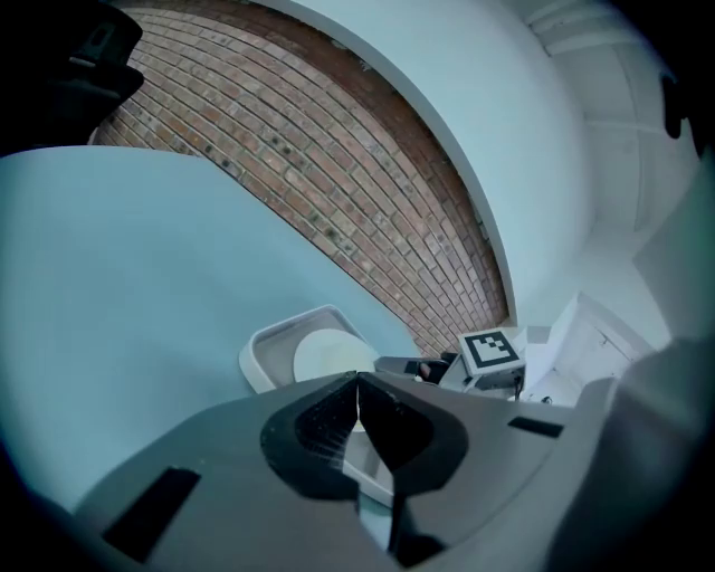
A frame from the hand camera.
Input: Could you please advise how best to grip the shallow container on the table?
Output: Pinch it by its raised rim
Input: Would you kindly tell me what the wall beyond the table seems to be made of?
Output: It seems to be made of reddish-brown bricks with mortar between them.
Input: Could you check which is nearer to the camera, the point at (480, 194) or the tray at (268, 349)?
Output: the tray at (268, 349)
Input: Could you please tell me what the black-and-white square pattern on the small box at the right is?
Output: A fiducial marker
